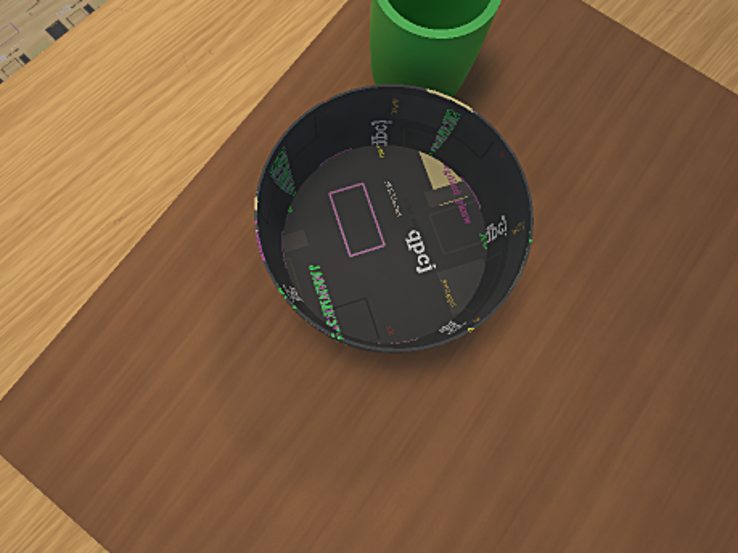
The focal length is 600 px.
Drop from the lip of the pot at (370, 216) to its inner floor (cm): 5.9 centimetres
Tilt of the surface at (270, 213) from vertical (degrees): 7 deg
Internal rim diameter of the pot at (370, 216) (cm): 13.5 centimetres
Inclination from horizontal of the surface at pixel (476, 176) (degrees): 78 deg
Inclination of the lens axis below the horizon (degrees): 79 deg
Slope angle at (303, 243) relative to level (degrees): 0 deg
